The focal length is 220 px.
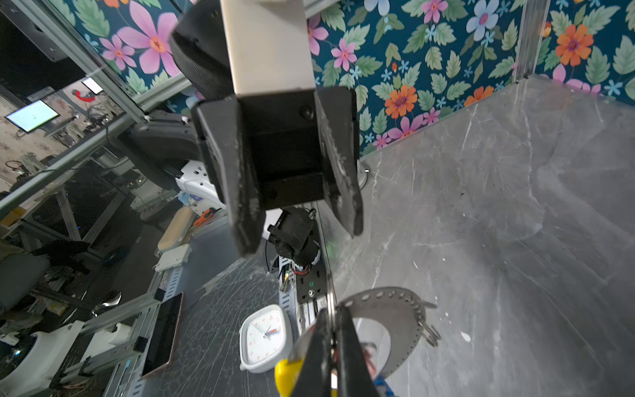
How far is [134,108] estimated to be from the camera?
52.6cm

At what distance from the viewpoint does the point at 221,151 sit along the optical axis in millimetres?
94

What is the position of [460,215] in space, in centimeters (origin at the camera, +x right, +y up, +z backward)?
(26.3, -4.6, -46.2)

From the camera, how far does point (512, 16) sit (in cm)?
60.7

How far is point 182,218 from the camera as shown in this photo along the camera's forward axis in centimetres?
80.4

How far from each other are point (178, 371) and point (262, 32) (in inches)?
25.07

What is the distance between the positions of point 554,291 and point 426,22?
2.003 feet

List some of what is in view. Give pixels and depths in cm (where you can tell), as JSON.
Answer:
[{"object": "square white clock", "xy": [265, 338], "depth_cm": 41.2}, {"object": "keyring", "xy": [395, 302]}]

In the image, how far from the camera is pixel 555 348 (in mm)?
295

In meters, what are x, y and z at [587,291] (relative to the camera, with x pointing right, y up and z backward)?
(0.363, -0.135, -0.318)

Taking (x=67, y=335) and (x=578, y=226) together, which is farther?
(x=67, y=335)

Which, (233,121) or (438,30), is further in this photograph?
(438,30)

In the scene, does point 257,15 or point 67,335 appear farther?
point 67,335

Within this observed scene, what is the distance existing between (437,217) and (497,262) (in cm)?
12.9

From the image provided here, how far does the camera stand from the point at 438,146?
1.992ft

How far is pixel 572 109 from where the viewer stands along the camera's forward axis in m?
0.522

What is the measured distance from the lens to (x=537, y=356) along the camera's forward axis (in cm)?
29.7

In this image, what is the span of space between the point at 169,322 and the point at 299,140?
660 mm
